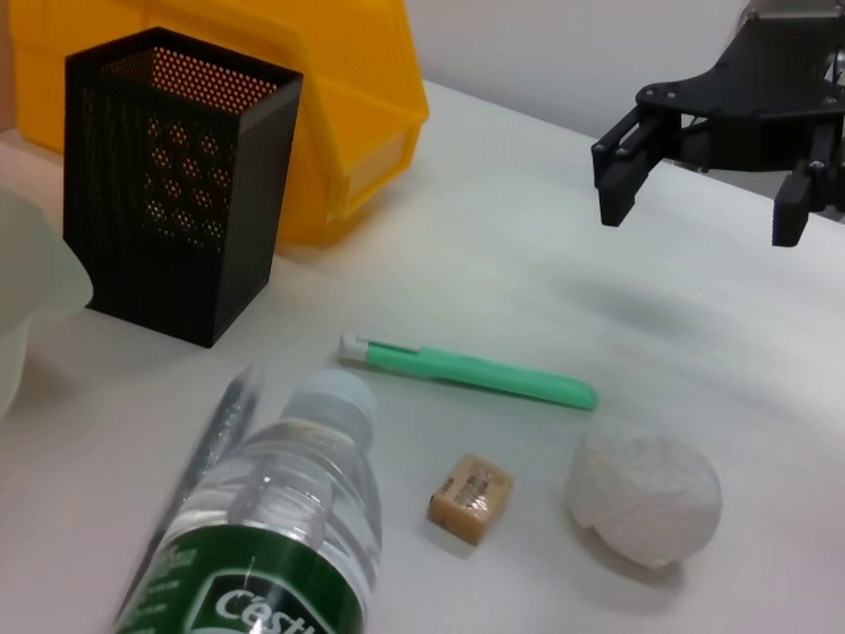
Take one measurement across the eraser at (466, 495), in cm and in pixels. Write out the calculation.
Actual size ≈ 2.3 cm
Edge pixels: (445, 482), (499, 515)
Size in the image = √((499 - 445)² + (515 - 482)²) = 63 px
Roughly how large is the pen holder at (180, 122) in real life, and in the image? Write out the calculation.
Actual size ≈ 13.0 cm
Edge pixels: (141, 324), (190, 38)
Size in the image = √((190 - 141)² + (324 - 38)²) = 290 px
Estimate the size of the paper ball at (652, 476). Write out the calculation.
Actual size ≈ 4.8 cm
Edge pixels: (615, 550), (672, 437)
Size in the image = √((672 - 615)² + (550 - 437)²) = 127 px
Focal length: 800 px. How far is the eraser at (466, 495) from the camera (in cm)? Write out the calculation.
Distance = focal length · actual size / size in the image = 800 · 2.3 / 63 = 29.2 cm
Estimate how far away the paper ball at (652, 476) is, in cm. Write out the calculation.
Distance = focal length · actual size / size in the image = 800 · 4.8 / 127 = 30.2 cm
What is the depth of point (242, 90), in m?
0.370
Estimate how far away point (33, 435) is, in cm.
29.2
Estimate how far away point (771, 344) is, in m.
0.503
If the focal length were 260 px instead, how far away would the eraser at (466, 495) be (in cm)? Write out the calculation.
Distance = focal length · actual size / size in the image = 260 · 2.3 / 63 = 9.5 cm
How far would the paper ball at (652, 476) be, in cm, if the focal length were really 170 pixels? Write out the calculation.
Distance = focal length · actual size / size in the image = 170 · 4.8 / 127 = 6.4 cm
